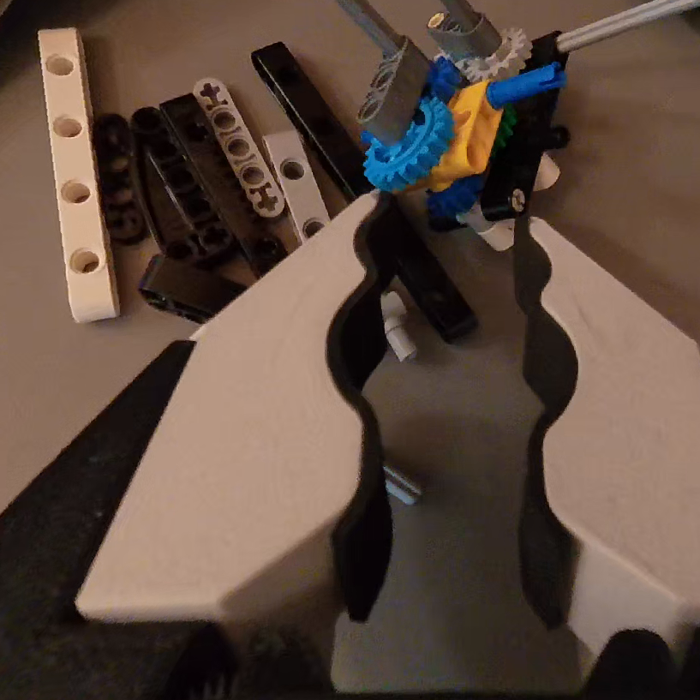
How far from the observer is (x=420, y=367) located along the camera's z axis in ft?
0.527

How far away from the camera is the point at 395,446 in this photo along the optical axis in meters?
0.156

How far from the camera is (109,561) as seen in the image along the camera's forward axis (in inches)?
2.94

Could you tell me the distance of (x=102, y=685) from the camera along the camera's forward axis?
0.214 ft

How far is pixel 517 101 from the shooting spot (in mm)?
143

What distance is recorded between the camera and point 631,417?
8.0cm

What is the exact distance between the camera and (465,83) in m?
0.135

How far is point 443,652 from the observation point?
0.147 m

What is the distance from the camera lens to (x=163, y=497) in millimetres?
80

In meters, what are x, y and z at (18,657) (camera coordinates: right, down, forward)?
(-0.027, 0.026, 0.068)

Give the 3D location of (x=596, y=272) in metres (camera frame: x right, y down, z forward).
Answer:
(0.040, -0.013, 0.105)

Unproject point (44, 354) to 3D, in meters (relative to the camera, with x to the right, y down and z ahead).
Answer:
(-0.060, -0.001, 0.156)
